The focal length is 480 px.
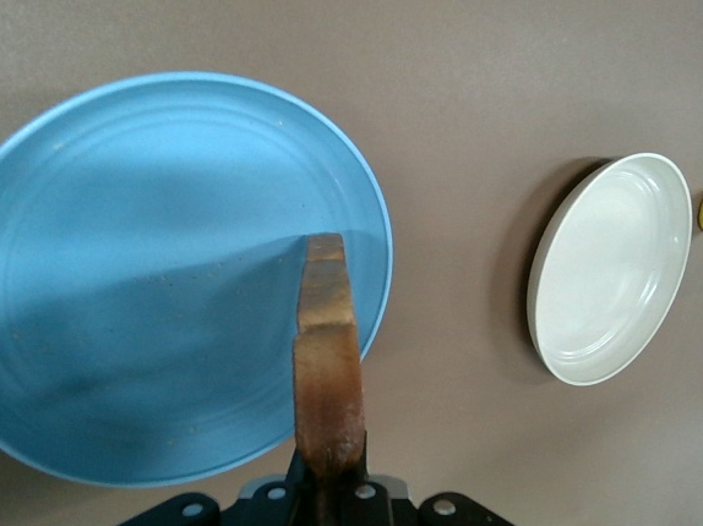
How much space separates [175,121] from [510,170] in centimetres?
22.3

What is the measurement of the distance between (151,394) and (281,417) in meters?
0.066

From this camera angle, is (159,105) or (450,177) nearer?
(159,105)

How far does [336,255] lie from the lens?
0.210 meters

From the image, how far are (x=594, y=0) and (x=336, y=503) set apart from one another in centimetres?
36.2

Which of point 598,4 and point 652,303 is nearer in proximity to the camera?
point 598,4

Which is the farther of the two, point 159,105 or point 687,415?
point 687,415

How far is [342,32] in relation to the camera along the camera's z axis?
24.9cm

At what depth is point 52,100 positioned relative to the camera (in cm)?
19.8

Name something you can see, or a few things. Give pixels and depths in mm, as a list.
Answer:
- slice [328, 357]: 132 mm

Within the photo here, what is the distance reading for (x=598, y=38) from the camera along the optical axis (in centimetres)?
33.8

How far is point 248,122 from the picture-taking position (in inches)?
8.86

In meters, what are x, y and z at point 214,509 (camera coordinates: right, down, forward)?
(-0.032, 0.059, 0.111)

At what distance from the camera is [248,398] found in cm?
25.1

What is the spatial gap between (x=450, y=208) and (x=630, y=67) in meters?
0.195

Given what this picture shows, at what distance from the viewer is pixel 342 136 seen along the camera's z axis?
0.231 meters

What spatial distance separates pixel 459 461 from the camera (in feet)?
1.277

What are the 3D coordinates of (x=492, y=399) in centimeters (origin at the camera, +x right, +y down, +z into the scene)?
(11.8, 11.4, 38.8)
